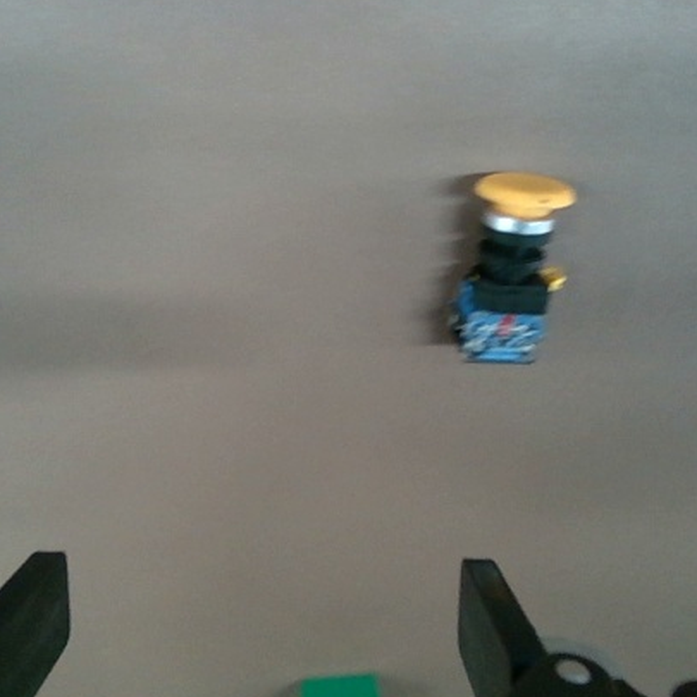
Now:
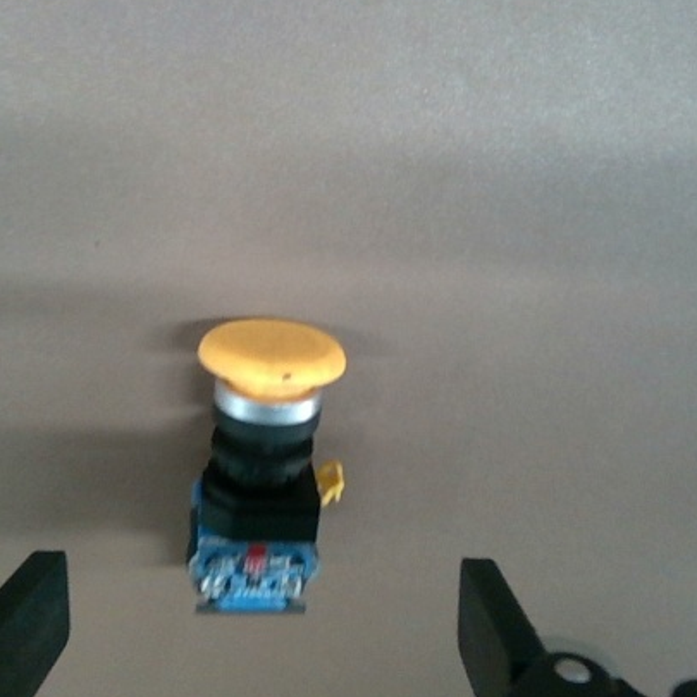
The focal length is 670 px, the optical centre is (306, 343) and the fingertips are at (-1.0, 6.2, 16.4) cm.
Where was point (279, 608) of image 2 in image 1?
[517, 360]
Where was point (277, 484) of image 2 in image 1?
[522, 277]
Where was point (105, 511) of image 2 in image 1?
[395, 306]
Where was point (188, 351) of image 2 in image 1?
[461, 195]
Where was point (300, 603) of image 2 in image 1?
[531, 358]
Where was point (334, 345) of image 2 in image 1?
[563, 185]
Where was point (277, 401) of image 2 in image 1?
[530, 220]
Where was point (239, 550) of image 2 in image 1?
[496, 320]
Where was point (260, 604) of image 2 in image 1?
[505, 357]
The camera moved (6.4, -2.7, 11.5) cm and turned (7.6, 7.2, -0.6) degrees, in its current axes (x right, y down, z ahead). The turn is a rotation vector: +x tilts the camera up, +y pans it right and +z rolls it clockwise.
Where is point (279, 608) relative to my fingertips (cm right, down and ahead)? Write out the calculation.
In image 1: (517, 360)
Lens distortion: small
Without the rotation = (517, 360) rotated by (-7.6, -7.2, 0.6) degrees = (429, 450)
Shift in y = 450 - 608 = -158 px
Pixels from centre = 450 - 343 = 107 px
Depth = (focal length * move down - pixels from centre * move ahead) / shift = (670 * (-2.7) - 107 * 11.5) / (-158) = (-1809 - 1230.5) / (-158) = -3039.5 / (-158) = 19.2 cm
Right of the camera = (x - centre x) * depth / focal length = (279 - 306) * 19.2 / 670 = -0.8 cm
Down from the camera = (y - centre y) * depth / focal length = (608 - 343) * 19.2 / 670 = 7.6 cm
Offset = (right, down, depth) - fingertips = (-0.8, 7.6, 19.2) - (-1.0, 6.2, 16.4) = (0.2, 1.4, 2.8) cm
Between the fingers? no
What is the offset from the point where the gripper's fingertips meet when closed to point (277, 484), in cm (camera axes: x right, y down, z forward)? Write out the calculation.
In image 1: (522, 277)
Lens distortion: small
Without the rotation = (522, 277) rotated by (-7.6, -7.2, 0.6) degrees = (432, 369)
Shift in x = 432 - 277 = 155 px
Pixels from centre = 432 - 306 = 126 px
Depth = (focal length * move right - pixels from centre * move ahead) / shift = (670 * 6.4 - 126 * 11.5) / 155 = (4288 - 1449) / 155 = 2839 / 155 = 18.3 cm
Right of the camera = (x - centre x) * depth / focal length = (277 - 306) * 18.3 / 670 = -0.8 cm
Down from the camera = (y - centre y) * depth / focal length = (484 - 343) * 18.3 / 670 = 3.9 cm
Offset = (right, down, depth) - fingertips = (-0.8, 3.9, 18.3) - (-1.0, 6.2, 16.4) = (0.2, -2.3, 1.9) cm
Between the fingers? no
